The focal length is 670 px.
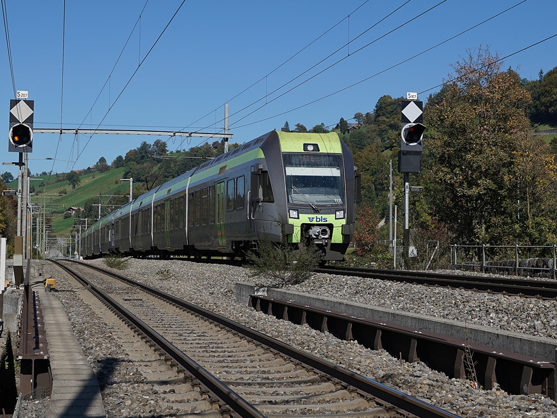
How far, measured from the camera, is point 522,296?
12303 mm

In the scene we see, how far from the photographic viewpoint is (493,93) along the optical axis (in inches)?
1175

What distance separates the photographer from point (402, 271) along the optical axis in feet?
60.0

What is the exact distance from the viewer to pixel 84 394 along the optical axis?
696 cm

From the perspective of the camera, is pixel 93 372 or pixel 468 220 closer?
pixel 93 372

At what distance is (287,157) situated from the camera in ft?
61.9

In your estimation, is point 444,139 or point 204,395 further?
point 444,139

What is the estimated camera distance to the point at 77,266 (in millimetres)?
46848

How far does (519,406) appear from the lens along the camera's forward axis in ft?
21.7

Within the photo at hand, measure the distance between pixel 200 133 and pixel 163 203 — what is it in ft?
15.1

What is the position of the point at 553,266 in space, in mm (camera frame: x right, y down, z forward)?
(7758, 1632, 18938)

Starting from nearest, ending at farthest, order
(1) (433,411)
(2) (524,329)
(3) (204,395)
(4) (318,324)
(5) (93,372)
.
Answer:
(1) (433,411)
(3) (204,395)
(5) (93,372)
(2) (524,329)
(4) (318,324)

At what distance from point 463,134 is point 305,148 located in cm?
1196

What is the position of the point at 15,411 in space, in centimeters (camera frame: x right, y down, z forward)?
(-268, 206, 675)

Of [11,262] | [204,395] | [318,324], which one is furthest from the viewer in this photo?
[11,262]

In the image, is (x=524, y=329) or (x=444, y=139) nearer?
(x=524, y=329)

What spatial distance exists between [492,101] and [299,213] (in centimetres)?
1534

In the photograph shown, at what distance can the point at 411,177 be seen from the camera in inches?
2544

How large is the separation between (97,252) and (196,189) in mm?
38903

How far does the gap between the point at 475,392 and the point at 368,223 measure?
175ft

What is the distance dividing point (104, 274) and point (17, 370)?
67.5ft

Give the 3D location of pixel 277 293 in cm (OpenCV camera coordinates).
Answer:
(-2, 189, 1496)

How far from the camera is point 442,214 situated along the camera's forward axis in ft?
100
